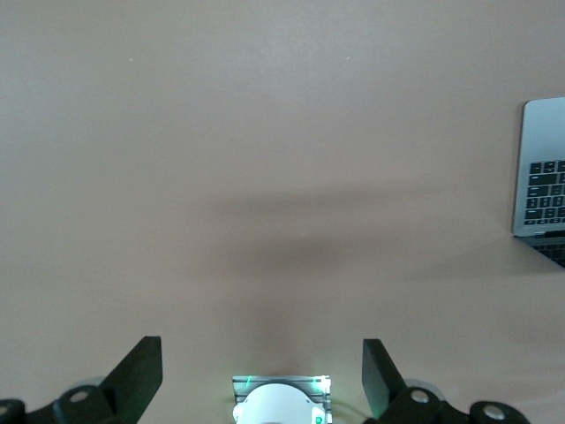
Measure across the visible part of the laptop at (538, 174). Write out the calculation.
Real size ~ 23.4 cm
Edge pixels: (538, 100), (538, 251)
Apparent size = 251 - 100 = 151 px
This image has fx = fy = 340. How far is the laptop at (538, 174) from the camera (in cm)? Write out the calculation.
Distance from the camera = focal length * real size / apparent size = 340 * 23.4 / 151 = 52.7 cm
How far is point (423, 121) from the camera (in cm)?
51.2
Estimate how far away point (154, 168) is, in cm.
56.5
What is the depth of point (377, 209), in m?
0.558
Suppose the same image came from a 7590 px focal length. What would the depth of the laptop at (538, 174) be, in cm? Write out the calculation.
Distance from the camera = focal length * real size / apparent size = 7590 * 23.4 / 151 = 1176.2 cm
